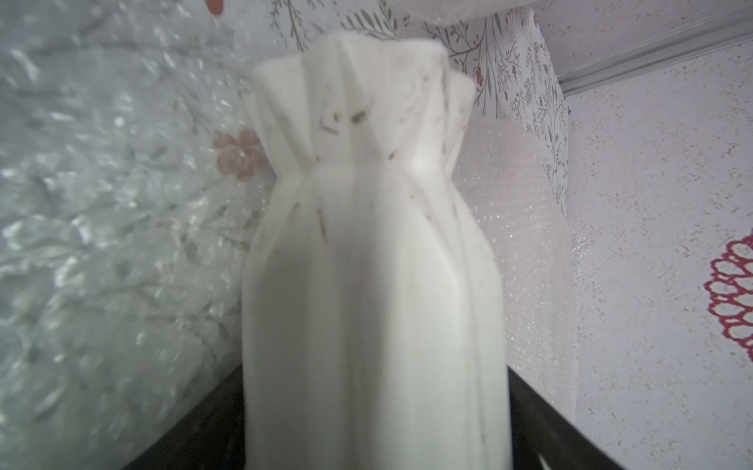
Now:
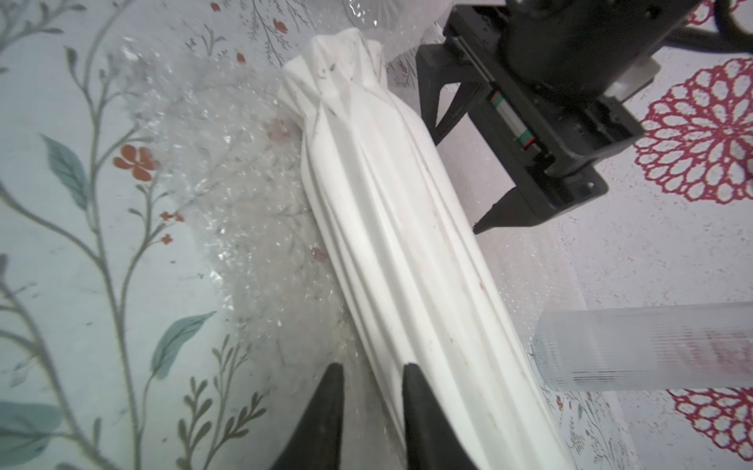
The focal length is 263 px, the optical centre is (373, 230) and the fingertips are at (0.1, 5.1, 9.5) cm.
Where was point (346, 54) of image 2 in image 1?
[400, 99]
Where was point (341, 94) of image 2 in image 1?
[357, 182]
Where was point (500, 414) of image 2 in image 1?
out of view
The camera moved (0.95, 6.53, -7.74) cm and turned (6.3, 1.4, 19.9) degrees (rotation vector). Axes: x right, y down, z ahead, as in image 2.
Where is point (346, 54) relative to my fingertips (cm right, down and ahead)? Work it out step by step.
Match in image 1: (400, 99)
Lens distortion: small, but non-square pixels can throw off triangulation
Estimated depth ≈ 14.0 cm
Right of the camera ≈ -1.4 cm
Down from the camera ≈ -8.8 cm
From the fingertips = (right, down, depth) - fingertips = (-1.4, -8.8, 14.0) - (0.1, 5.1, 9.5) = (-1.5, -13.9, 4.5) cm
Between the fingers? no
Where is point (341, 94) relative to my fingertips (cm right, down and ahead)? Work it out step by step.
Match in image 1: (357, 182)
Lens distortion: small
Corrected for the turn = (357, 182) rotated by (-6.3, -1.4, -19.9) degrees = (341, 220)
Shift in y = 220 - 94 = 126 px
Pixels from centre = 220 - 230 = -10 px
Depth = (focal length · move down - pixels from centre · move ahead) / shift = (263 · 6.53 - (-10) · (-7.74)) / 126 = (1717.39 - 77.4) / 126 = 1639.99 / 126 = 13.0 cm
Right of the camera ≈ -1.6 cm
Down from the camera ≈ -6.3 cm
From the fingertips = (right, down, depth) - fingertips = (-1.6, -6.3, 13.0) - (0.1, 5.1, 9.5) = (-1.7, -11.4, 3.5) cm
Between the fingers? no
